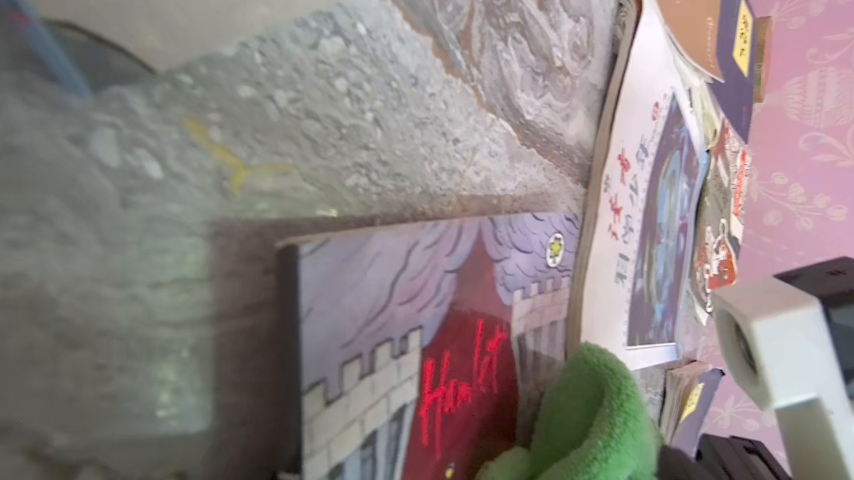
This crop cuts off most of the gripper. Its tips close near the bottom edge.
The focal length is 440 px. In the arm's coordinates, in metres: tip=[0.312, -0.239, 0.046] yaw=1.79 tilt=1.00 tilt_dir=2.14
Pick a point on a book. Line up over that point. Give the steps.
Book: at (424, 310)
Where the gripper would land: (401, 428)
Offset right in the image ≈ 0.014 m
Offset up in the image ≈ 0.025 m
Image right, in the arm's axes = (cos(yaw), sin(yaw)) = (cos(1.79), sin(1.79)) = (-0.217, 0.976)
Image up, in the arm's axes = (-sin(yaw), cos(yaw)) = (-0.976, -0.217)
Move = offset right * image right + offset up * image up = 0.014 * (-0.217, 0.976) + 0.025 * (-0.976, -0.217) = (-0.027, 0.008) m
Goal = tip + move = (0.312, -0.239) + (-0.027, 0.008) = (0.285, -0.231) m
Distance to move = sqrt((-0.027)^2 + 0.008^2) = 0.028 m
Lined up before moving (within 0.02 m)? 0.028 >= 0.02, so no
